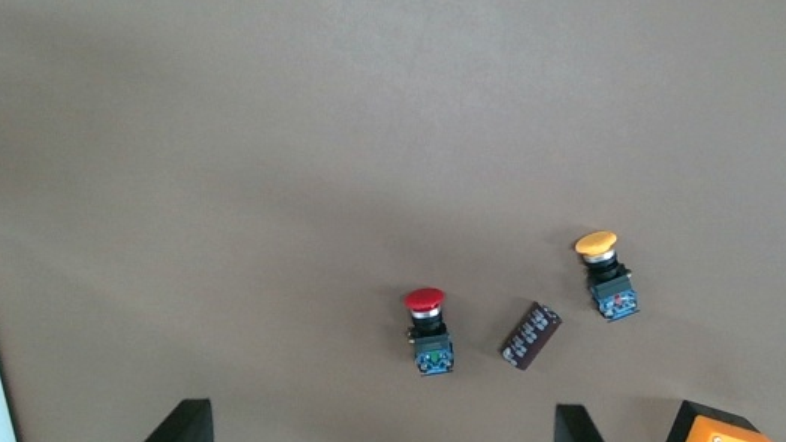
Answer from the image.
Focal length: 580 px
What is the fingertip distance to the red-capped button? Use a full sentence. -> The gap between the jaw tips and the red-capped button is about 38.3 cm.
